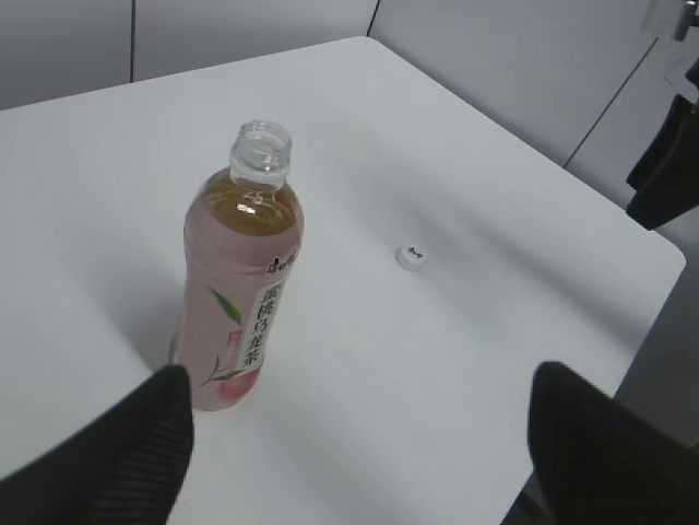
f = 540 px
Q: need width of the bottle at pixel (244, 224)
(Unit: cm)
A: Somewhere near 5.5cm.
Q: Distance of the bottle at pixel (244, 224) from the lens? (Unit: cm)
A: That's 26.7cm.
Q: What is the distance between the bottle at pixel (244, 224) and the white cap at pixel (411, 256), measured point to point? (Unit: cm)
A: It's about 30.1cm.
